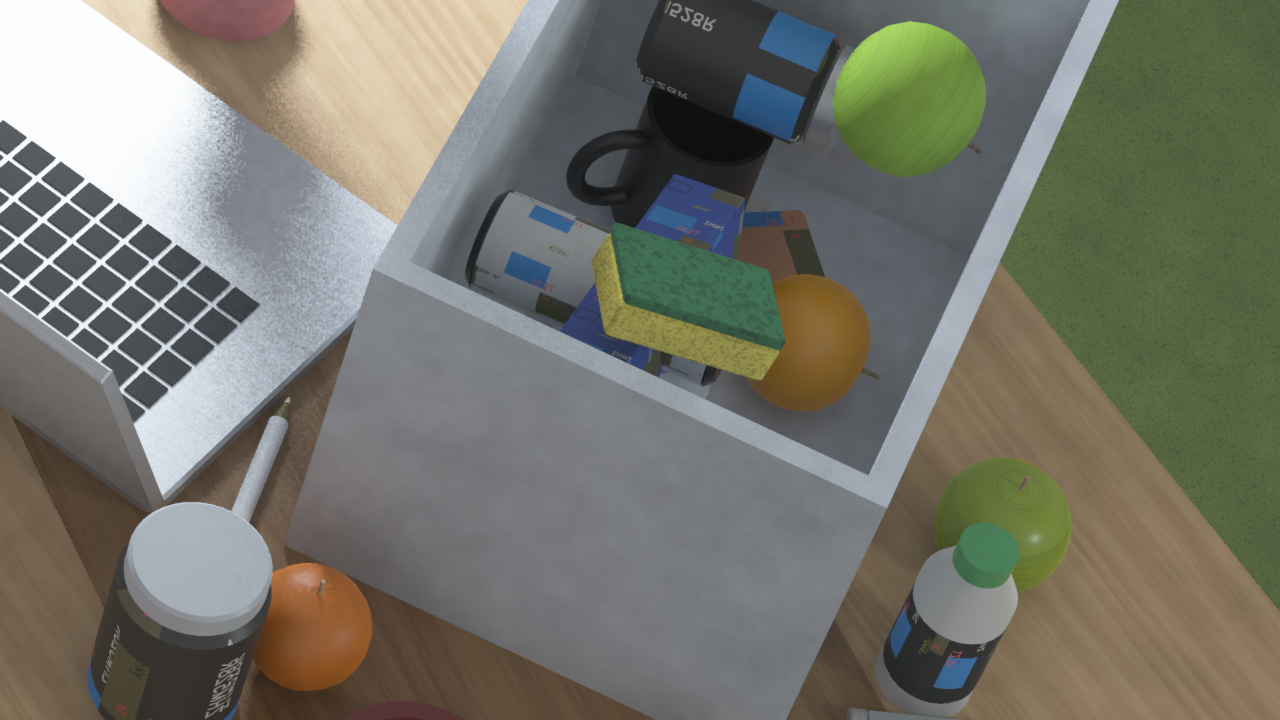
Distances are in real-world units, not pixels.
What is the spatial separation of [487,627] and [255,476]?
0.138 meters

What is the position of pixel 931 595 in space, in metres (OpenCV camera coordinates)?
(0.142, 0.115, 2.441)

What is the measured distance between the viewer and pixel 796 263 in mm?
2656

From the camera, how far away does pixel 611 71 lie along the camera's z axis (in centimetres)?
269.0

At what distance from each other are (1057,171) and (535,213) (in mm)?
1212

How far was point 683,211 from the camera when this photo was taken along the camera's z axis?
249.4 centimetres

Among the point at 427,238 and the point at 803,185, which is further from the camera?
the point at 803,185

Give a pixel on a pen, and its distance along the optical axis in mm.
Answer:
(262, 463), 2482 mm

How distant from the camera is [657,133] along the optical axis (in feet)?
8.457

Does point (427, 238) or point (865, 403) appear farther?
point (865, 403)

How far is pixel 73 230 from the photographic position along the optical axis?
253.9 cm

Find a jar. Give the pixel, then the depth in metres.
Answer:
[181, 617], 2.294 metres

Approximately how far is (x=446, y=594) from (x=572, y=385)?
0.186m

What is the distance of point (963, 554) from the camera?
2.421 m

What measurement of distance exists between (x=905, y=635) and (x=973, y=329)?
253mm

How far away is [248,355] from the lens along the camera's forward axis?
251.9 cm

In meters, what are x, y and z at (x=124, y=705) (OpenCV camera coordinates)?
(-0.242, 0.162, 2.354)

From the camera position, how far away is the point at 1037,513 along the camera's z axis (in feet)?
8.256
